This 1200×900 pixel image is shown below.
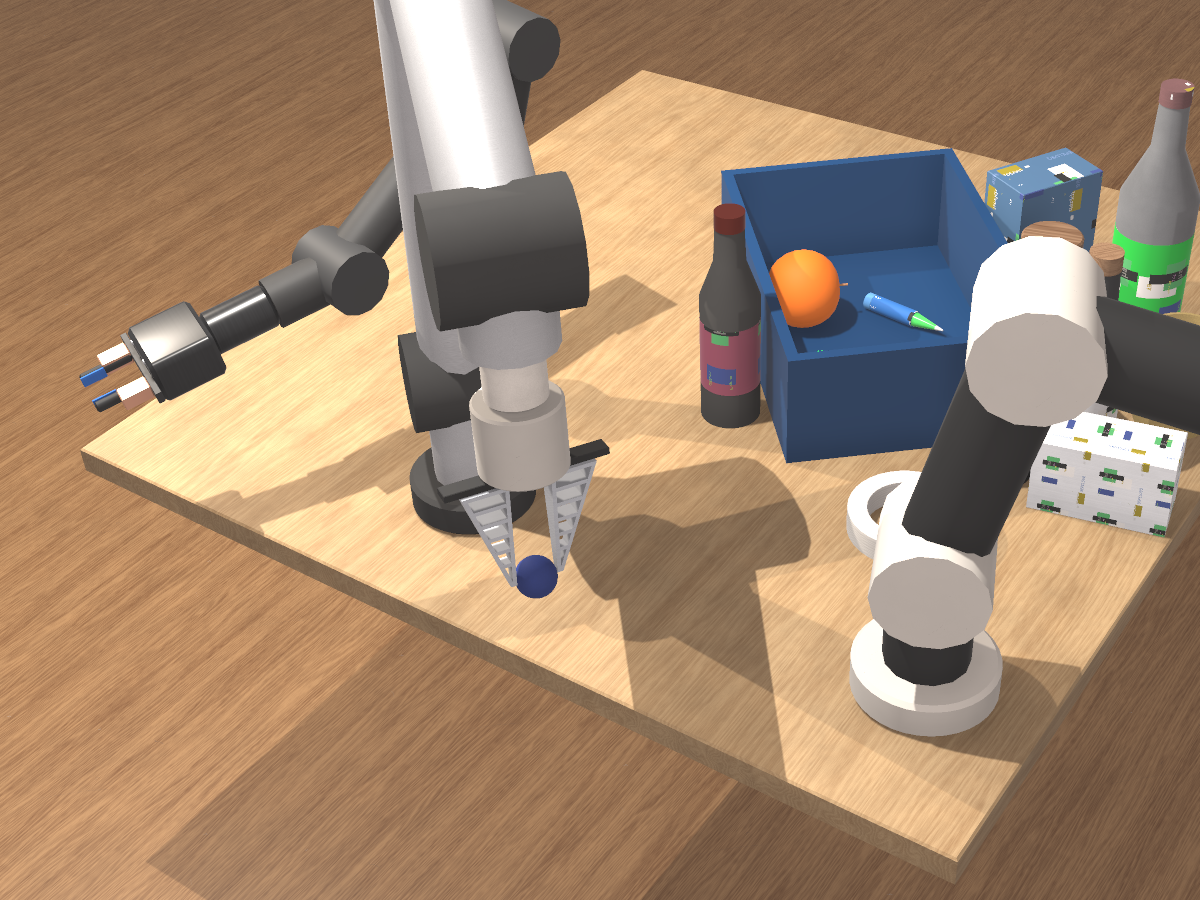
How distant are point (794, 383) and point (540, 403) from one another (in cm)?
50.4

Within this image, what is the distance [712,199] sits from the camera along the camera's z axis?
6.940ft

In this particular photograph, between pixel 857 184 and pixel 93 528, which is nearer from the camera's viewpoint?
pixel 857 184

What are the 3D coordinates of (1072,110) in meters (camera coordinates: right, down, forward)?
(1.036, -0.744, 3.810)

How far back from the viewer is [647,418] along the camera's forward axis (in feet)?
5.78

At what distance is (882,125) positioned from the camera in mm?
3799

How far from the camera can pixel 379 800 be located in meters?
2.32

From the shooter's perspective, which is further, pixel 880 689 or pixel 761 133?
pixel 761 133

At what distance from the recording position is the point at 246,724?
8.026ft

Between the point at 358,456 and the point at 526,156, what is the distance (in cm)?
65.4

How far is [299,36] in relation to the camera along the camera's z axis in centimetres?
434.0

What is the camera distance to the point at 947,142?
3721mm

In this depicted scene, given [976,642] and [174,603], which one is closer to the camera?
[976,642]

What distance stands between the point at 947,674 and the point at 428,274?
0.55m

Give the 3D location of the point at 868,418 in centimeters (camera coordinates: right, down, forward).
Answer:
(25.8, -3.0, 167.0)

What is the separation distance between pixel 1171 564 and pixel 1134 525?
1104mm

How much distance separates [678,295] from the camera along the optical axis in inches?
76.58
